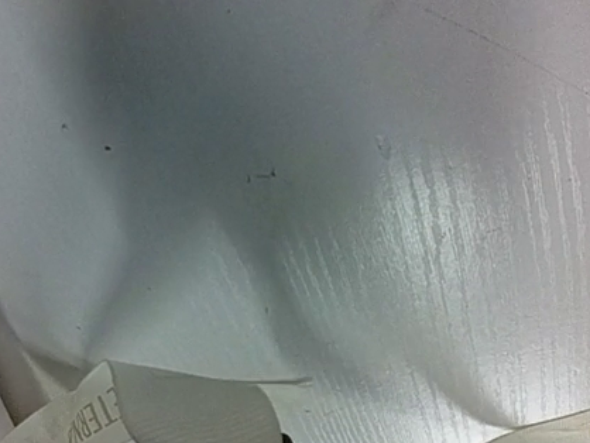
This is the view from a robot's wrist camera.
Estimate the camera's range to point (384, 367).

~13.9 cm

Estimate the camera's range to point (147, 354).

~15.3 cm

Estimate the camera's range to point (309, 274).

~12.5 cm

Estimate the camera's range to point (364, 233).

~11.6 cm

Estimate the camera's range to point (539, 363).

~13.1 cm

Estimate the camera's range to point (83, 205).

~12.4 cm

